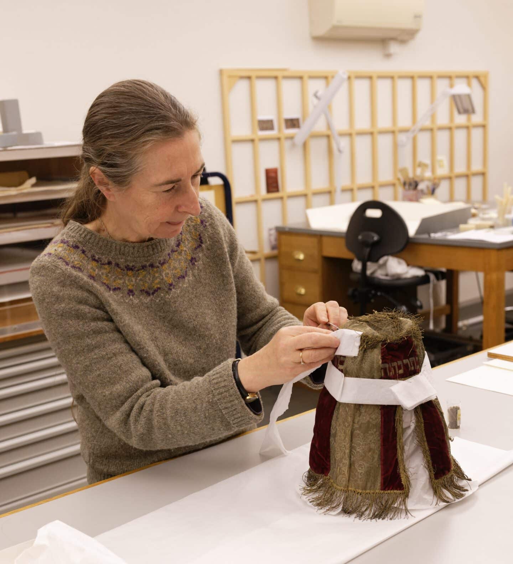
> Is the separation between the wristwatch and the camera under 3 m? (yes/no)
yes
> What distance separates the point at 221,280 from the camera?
1.61 m
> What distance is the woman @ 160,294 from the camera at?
1.55 m
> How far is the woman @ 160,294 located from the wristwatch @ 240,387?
0.22 m
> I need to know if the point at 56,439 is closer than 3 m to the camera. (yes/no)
yes
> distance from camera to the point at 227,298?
1.61 m
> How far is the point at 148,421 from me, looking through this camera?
1.43 m
